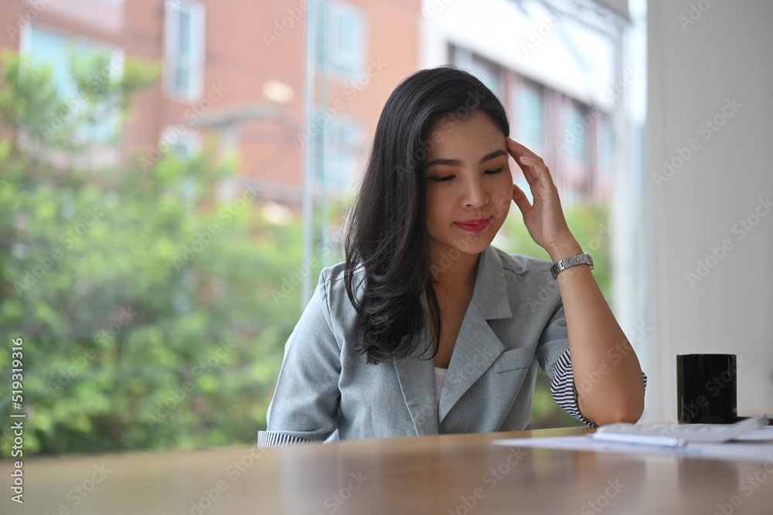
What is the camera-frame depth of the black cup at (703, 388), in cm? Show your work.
Edges: (706, 353), (706, 423)
Physical size across the line of sight ≈ 10.6 cm
Size in pixels = 423 - 353 = 70 px
Focal length ≈ 700 px
Depth = focal length * physical size / size in pixels = 700 * 10.6 / 70 = 106.0 cm
